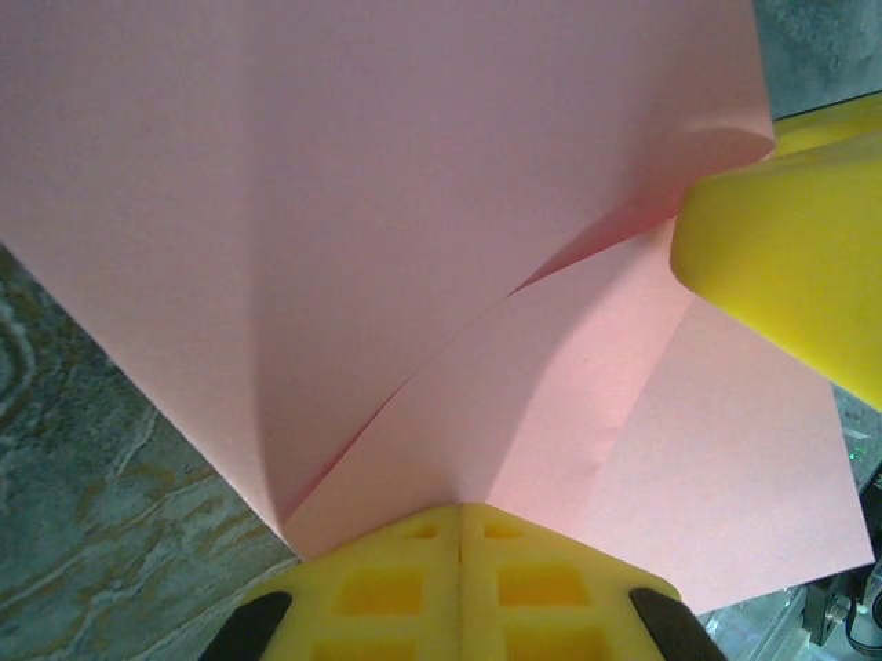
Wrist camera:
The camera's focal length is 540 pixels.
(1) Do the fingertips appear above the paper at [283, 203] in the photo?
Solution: no
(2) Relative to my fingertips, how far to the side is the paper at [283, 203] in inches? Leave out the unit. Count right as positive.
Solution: -0.8
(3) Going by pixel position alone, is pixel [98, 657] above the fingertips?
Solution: no
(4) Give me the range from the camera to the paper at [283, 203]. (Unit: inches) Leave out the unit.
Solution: 2.3
